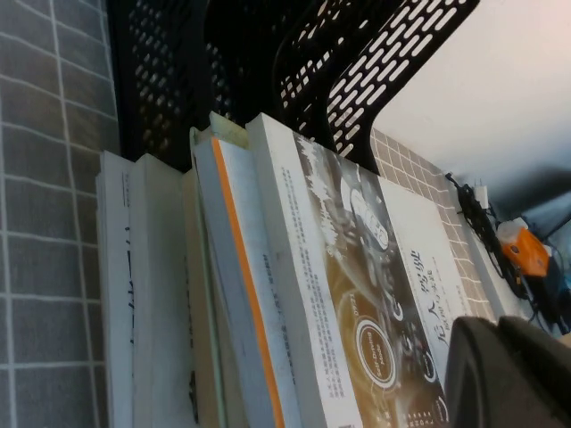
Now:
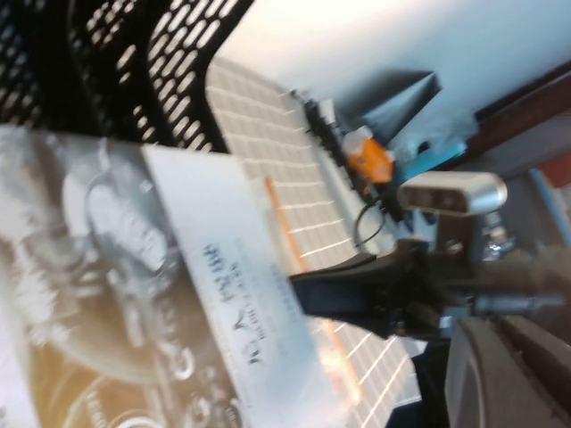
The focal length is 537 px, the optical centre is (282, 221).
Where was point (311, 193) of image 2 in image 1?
[460, 267]
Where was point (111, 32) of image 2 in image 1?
[298, 88]
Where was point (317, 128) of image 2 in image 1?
[469, 211]
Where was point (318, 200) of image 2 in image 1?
[466, 275]
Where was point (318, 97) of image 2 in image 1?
[471, 184]
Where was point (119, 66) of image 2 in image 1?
[300, 114]
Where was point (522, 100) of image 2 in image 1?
out of view
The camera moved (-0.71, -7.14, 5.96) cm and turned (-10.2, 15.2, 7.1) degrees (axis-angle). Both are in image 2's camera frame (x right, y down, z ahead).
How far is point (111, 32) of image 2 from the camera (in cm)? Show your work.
Same point in image 1: (298, 88)
Lens distortion: small
Without the rotation = (298, 88) rotated by (10.2, -15.2, -7.1) degrees = (124, -18)
Parallax in y = -18 - 32 = -50 px
Pixels from centre = -18 - 221 = -239 px
Depth = (focal length * move down - pixels from centre * move ahead) / parallax = (537 * (-7.14) - (-239) * 5.96) / (-50) = (-3834.18 - (-1424.44)) / (-50) = -2409.74 / (-50) = 48.2 cm
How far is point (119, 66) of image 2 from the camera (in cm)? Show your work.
Same point in image 1: (300, 114)
Lens distortion: small
Without the rotation = (300, 114) rotated by (10.2, -15.2, -7.1) degrees = (131, 12)
Parallax in y = 12 - 66 = -54 px
Pixels from centre = 12 - 221 = -209 px
Depth = (focal length * move down - pixels from centre * move ahead) / parallax = (537 * (-7.14) - (-209) * 5.96) / (-54) = (-3834.18 - (-1245.64)) / (-54) = -2588.54 / (-54) = 47.9 cm
